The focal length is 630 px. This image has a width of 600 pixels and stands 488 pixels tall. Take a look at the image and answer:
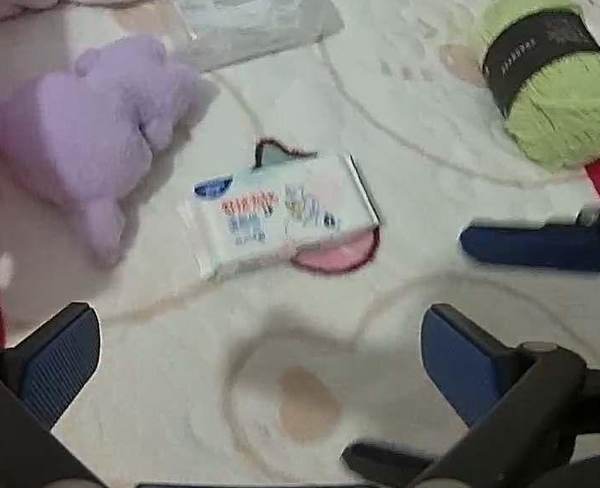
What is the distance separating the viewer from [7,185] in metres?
0.289

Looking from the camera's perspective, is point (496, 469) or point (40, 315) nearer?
point (496, 469)

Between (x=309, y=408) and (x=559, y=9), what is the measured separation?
28.5 centimetres

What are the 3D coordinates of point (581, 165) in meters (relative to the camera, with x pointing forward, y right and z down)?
(0.379, 0.183, -0.047)

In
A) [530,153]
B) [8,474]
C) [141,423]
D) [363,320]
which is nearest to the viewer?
[8,474]

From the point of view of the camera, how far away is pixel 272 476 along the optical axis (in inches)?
10.23

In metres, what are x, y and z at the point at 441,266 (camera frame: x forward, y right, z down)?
(0.340, 0.078, 0.013)

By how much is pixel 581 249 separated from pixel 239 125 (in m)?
0.194

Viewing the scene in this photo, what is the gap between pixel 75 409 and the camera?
251mm

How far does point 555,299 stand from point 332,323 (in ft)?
0.457

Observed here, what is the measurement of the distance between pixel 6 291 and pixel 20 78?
0.422ft

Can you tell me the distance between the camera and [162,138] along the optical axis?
1.014 ft

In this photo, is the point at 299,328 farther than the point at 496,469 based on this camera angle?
Yes

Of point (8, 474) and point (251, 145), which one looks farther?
point (251, 145)

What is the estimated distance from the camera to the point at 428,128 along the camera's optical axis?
0.385 meters

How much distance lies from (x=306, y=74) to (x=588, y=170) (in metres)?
0.205

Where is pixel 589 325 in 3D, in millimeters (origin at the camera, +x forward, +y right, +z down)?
(343, 171, 51)

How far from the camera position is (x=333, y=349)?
0.301 meters

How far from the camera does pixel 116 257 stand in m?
0.288

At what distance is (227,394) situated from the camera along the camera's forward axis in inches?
10.84

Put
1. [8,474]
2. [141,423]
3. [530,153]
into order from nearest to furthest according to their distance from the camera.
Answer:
[8,474] < [141,423] < [530,153]

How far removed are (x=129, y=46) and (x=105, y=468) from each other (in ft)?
0.692

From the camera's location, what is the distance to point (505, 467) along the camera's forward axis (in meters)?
0.070
